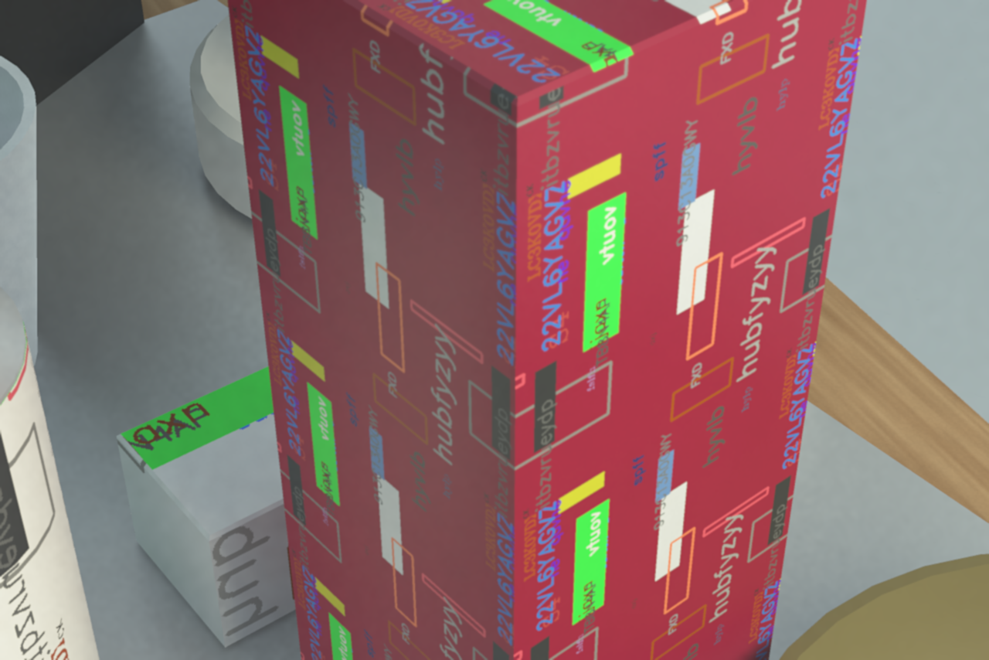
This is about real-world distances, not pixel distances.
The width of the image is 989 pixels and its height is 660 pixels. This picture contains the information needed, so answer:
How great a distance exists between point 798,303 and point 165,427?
175mm

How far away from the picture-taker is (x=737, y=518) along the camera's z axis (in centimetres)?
31.7

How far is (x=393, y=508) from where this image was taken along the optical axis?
11.82 inches

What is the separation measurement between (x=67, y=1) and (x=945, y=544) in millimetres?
352

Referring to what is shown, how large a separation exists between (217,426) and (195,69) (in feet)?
0.583

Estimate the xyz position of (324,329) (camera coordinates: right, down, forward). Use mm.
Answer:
(-29, 0, 292)

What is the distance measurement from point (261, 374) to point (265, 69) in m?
0.162

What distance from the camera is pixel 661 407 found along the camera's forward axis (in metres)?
0.280

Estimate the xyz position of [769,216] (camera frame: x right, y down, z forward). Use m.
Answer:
(0.044, -0.018, 0.273)

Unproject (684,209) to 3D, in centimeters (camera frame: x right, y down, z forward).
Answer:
(2.9, -1.8, 25.7)

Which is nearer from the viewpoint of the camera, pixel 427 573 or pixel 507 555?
pixel 507 555

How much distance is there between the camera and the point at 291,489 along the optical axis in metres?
0.333

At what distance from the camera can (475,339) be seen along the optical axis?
0.831 ft

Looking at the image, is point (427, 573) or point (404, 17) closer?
point (404, 17)

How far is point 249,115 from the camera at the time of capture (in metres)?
0.281

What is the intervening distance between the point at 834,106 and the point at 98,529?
0.240m

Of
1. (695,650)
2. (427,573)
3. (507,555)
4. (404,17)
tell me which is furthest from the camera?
(695,650)

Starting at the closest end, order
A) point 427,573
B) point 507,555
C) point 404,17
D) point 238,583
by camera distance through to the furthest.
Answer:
point 404,17 → point 507,555 → point 427,573 → point 238,583

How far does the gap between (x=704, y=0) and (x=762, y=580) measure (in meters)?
0.138

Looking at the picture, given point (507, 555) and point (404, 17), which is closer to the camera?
point (404, 17)

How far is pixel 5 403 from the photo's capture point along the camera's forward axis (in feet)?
0.962

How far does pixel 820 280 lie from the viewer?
294 mm

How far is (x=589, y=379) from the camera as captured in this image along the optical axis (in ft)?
0.859
